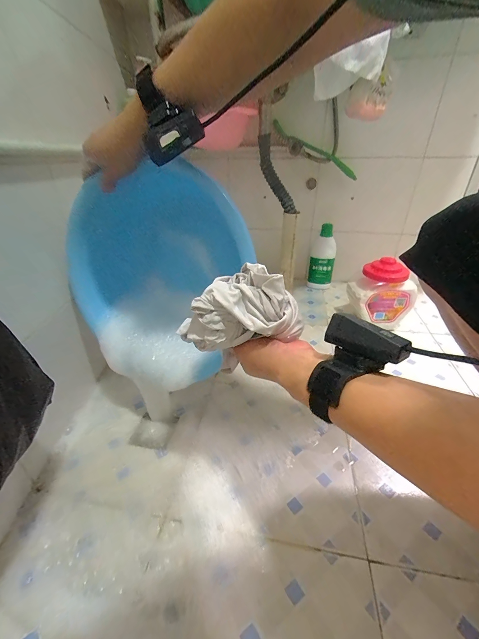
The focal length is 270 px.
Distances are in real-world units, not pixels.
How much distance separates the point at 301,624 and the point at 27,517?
421mm

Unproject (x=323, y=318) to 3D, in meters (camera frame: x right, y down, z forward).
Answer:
(0.285, -0.002, 0.925)

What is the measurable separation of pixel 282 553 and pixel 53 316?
571 mm

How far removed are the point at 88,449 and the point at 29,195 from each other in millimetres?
465

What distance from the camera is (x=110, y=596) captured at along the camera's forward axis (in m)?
0.343

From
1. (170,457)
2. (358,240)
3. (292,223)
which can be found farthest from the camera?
(358,240)

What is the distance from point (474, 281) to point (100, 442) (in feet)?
2.192

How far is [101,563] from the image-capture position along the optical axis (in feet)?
1.227

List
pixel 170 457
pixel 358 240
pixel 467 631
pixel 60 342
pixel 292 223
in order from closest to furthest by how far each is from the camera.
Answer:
pixel 467 631
pixel 170 457
pixel 60 342
pixel 292 223
pixel 358 240

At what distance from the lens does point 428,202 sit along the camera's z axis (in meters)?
0.966

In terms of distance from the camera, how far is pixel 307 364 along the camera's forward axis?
28.0 cm

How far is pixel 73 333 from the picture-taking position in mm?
601

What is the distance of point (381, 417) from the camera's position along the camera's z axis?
0.676ft

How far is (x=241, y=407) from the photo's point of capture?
61.2 cm

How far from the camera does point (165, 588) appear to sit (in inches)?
13.87

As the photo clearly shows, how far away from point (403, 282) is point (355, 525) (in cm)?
61.2

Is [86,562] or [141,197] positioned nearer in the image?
[86,562]

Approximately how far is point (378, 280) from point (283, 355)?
2.006 ft

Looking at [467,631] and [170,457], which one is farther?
[170,457]

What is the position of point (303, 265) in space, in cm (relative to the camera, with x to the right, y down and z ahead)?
(27.2, -22.7, 116.1)

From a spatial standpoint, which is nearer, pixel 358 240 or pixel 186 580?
pixel 186 580

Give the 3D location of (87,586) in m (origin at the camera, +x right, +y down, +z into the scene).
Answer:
(-0.193, 0.340, 0.351)

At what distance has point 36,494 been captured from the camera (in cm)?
45.7
